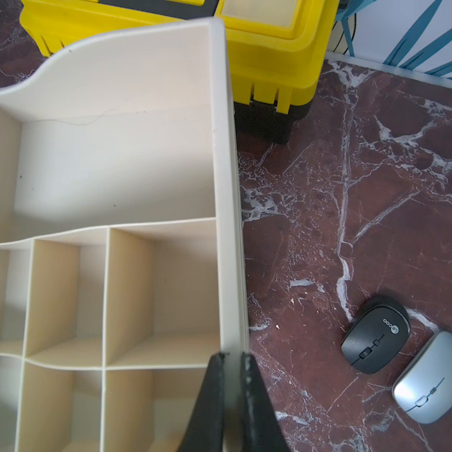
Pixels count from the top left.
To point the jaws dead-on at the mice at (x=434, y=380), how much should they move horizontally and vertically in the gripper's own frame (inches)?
Right 9.9 inches; down 8.5 inches.
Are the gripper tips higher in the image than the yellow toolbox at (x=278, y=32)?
No.
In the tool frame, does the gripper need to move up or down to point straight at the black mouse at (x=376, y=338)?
Down.
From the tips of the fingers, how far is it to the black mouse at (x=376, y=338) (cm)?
30.8 centimetres.
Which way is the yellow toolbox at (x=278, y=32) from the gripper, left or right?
Right.
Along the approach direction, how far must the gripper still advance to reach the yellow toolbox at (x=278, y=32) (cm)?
22.6 centimetres.
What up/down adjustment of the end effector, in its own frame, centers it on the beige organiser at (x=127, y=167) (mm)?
Up 44 millimetres.
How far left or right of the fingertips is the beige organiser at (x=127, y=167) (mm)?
Left 68 millimetres.
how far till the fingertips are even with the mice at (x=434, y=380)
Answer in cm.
13.9 centimetres.
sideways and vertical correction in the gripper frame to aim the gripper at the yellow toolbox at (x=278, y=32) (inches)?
Right 1.7 inches; up 5.1 inches.
